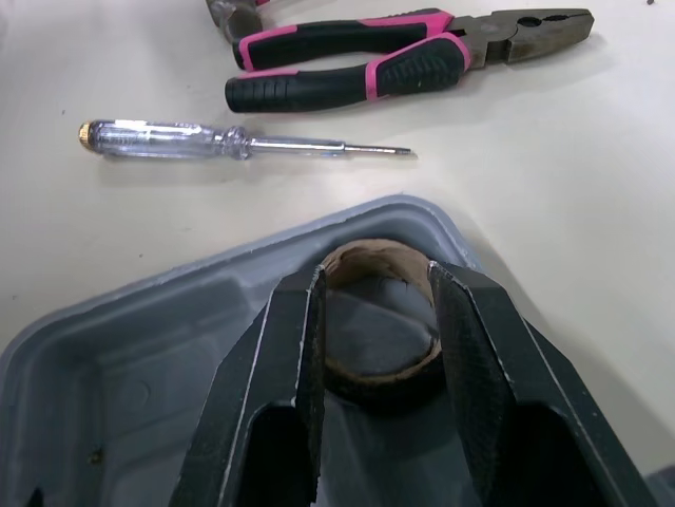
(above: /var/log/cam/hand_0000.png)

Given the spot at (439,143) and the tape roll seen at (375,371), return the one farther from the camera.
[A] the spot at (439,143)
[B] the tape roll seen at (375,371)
A

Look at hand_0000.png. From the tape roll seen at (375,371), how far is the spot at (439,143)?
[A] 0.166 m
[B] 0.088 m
B

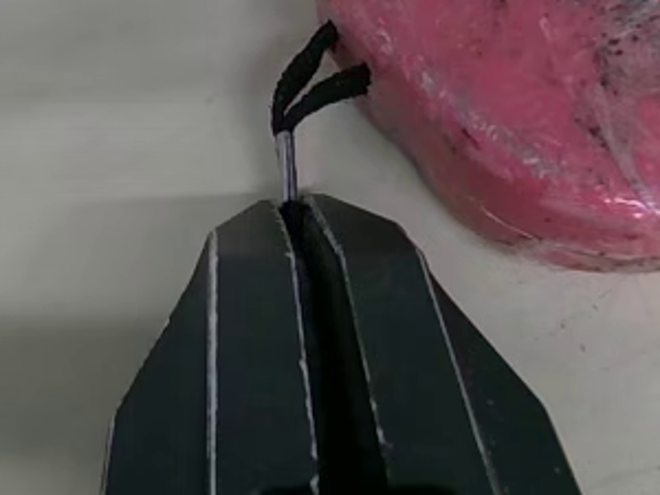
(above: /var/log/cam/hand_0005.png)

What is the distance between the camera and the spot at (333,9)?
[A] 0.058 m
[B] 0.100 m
B

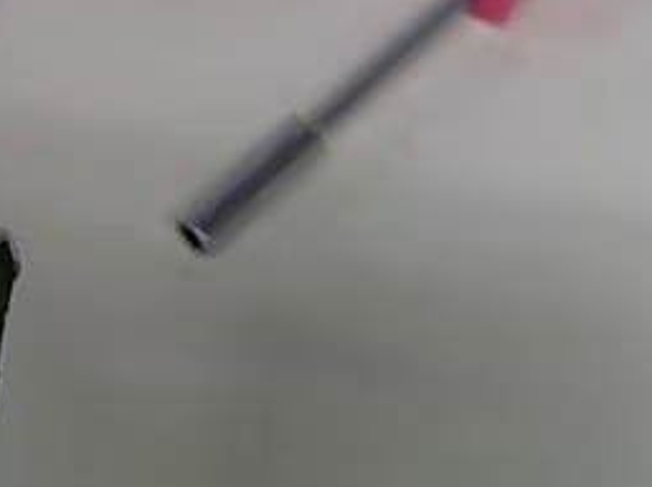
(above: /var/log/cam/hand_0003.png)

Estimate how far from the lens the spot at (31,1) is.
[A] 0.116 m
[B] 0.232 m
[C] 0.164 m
B

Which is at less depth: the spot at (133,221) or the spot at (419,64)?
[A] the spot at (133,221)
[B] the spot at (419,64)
A

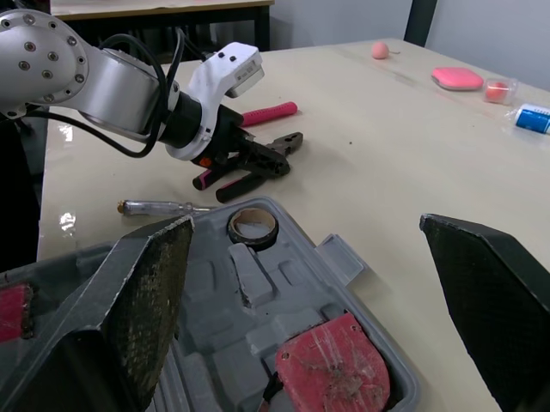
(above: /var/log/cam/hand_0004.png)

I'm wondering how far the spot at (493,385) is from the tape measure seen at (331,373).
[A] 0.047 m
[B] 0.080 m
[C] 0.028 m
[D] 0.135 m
D

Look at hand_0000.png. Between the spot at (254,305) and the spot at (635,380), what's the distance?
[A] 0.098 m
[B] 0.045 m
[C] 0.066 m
A

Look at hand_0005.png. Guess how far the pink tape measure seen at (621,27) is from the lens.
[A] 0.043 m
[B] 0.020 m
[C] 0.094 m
C

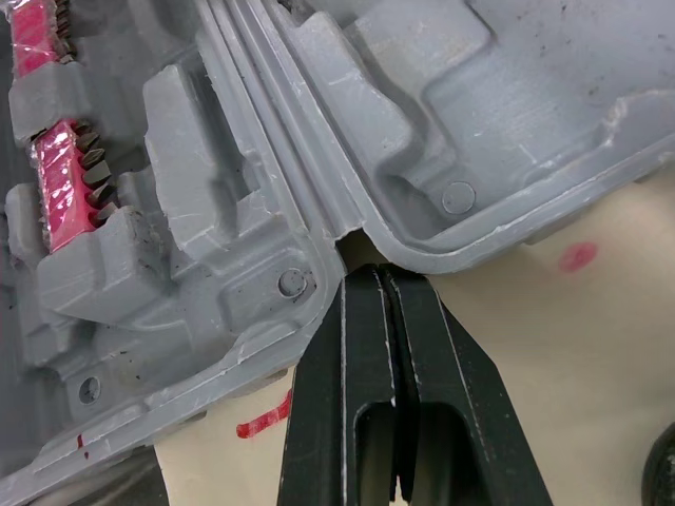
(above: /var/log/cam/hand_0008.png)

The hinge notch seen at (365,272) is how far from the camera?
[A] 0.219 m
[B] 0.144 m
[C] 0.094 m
C

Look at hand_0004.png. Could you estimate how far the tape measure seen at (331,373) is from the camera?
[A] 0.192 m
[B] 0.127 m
A

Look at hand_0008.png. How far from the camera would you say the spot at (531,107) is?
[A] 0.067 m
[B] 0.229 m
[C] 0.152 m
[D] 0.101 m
D

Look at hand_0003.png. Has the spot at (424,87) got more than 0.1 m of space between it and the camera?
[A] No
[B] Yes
B

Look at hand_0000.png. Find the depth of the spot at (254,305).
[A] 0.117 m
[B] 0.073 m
A

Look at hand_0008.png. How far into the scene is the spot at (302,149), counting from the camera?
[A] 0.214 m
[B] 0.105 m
B

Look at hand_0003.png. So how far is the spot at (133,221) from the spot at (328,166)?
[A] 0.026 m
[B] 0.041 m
B

